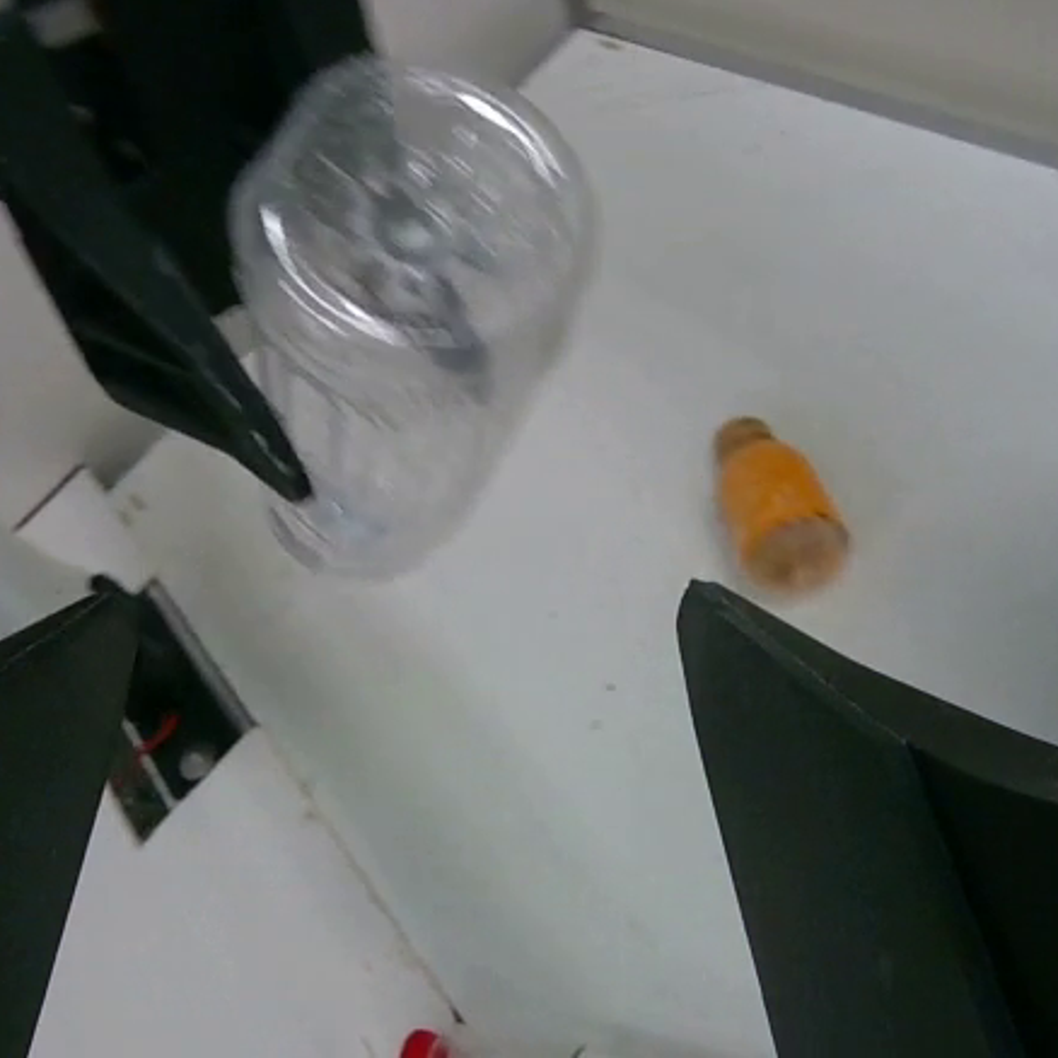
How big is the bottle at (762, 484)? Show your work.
True span ~ 12.1 cm
Endpoints: (731, 421), (814, 587)
Apparent span = sqrt((814 - 731)**2 + (587 - 421)**2) = 186 px
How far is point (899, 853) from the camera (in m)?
0.079
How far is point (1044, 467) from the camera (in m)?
0.577
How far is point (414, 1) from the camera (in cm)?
95.2
